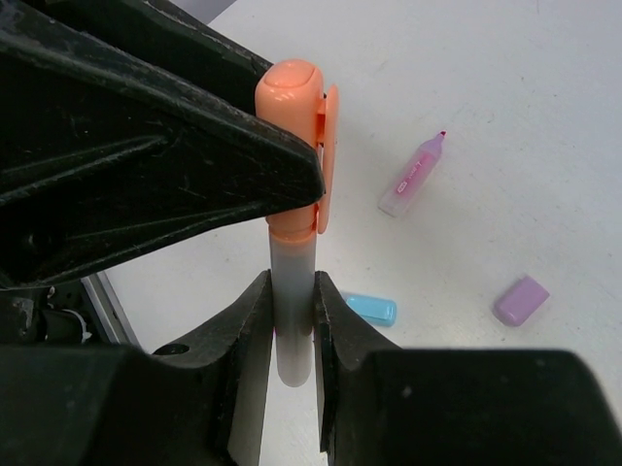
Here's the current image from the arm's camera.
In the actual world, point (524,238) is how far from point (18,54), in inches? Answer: about 14.6in
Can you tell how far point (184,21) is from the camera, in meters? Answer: about 0.098m
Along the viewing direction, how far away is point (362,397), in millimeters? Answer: about 37mm
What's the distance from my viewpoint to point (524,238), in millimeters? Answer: about 344mm
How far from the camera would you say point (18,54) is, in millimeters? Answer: about 67mm
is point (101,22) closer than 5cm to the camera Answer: no
